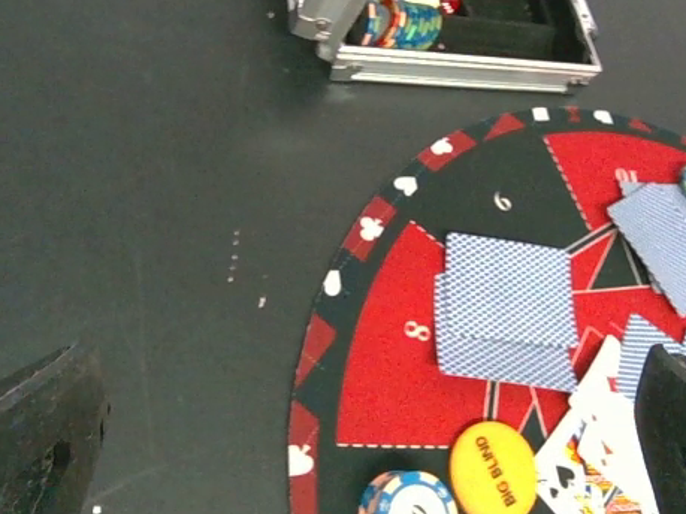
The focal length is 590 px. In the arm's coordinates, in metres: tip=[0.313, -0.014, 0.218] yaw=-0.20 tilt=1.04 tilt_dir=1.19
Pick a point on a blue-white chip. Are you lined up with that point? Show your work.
Blue-white chip: at (416, 504)
Going straight down, the gripper lands at: (240, 485)
Gap right in the image ≈ 0.079 m
Gap up in the image ≈ -0.006 m
Image right, in the arm's axes = (cos(yaw), sin(yaw)) = (cos(-0.20), sin(-0.20)) = (0.980, -0.199)
Image up, in the arm's axes = (-sin(yaw), cos(yaw)) = (0.199, 0.980)
Move = gap right × image right + gap up × image up = 0.079 × (0.980, -0.199) + (-0.006) × (0.199, 0.980) = (0.076, -0.022) m
New position = tip + move = (0.313, -0.014) + (0.076, -0.022) = (0.389, -0.036) m
Distance to move = √(0.076² + (-0.022)²) = 0.079 m
Lined up (within 0.02 m)? 0.079 ≥ 0.02, so no
